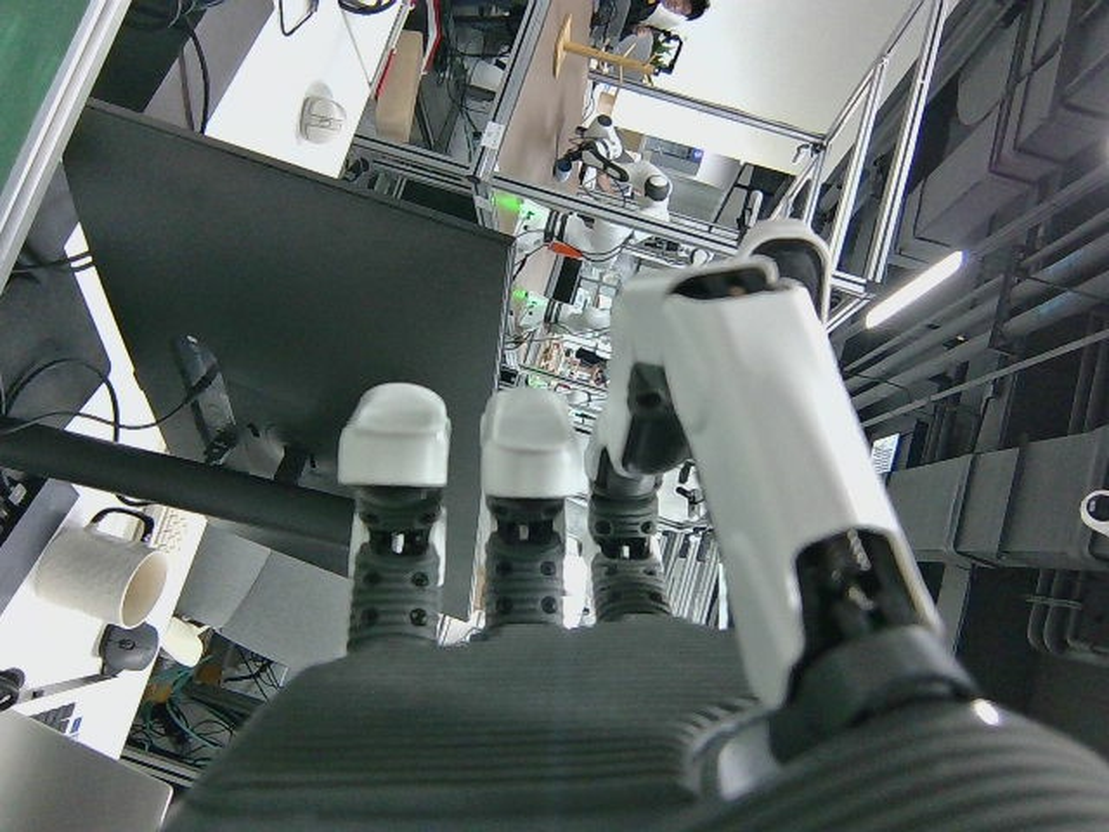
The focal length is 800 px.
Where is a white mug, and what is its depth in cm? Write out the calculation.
Pixel: (106, 576)
Endpoints: (53, 540), (163, 583)
Span in the image = sqrt((163 - 53)**2 + (583 - 540)**2) = 118 px
Real span ~ 12.4 cm
Distance from the camera = focal length * real span / span in the image = 800 * 12.4 / 118 = 84.1 cm
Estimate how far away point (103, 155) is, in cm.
51.4
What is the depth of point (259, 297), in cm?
56.3
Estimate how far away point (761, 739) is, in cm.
9.2
